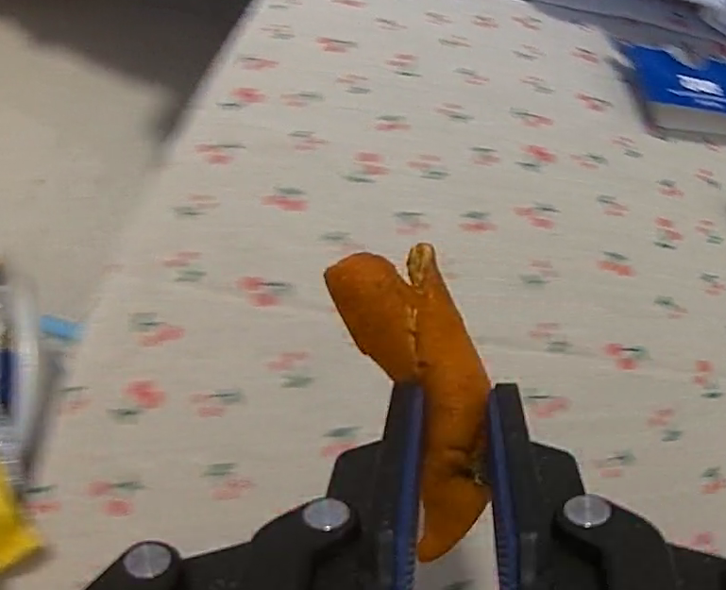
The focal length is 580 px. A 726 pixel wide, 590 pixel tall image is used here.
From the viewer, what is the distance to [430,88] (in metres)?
0.292

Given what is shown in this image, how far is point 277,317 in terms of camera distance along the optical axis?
0.223 metres

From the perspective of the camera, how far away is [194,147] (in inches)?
10.26

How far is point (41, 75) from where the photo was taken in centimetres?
70.8

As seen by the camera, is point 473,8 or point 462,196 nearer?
point 462,196

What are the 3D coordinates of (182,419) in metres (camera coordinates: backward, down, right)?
(-0.201, 0.045, -0.066)

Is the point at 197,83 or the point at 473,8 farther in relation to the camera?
the point at 197,83

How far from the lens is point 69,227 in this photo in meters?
0.596

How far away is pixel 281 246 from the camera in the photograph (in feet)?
0.783

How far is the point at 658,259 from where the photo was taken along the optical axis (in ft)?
0.826

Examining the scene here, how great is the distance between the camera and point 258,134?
0.267 metres

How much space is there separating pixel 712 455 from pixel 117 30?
2.925 ft

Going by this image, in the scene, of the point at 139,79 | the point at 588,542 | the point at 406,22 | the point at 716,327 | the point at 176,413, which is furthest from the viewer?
the point at 139,79

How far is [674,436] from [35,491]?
25.0cm

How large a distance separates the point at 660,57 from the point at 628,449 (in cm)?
23.7

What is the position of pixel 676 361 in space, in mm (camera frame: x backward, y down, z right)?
(-226, 31, 135)

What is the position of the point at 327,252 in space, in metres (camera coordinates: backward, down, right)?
(-0.239, -0.017, -0.015)

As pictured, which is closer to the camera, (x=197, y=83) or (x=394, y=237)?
(x=394, y=237)

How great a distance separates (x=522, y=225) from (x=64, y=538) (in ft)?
0.754

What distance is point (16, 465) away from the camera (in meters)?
0.194

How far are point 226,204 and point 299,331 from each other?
68mm

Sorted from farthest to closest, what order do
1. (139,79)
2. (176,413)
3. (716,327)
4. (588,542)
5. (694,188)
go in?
(139,79) → (694,188) → (716,327) → (176,413) → (588,542)

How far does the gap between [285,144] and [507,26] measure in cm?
17.0
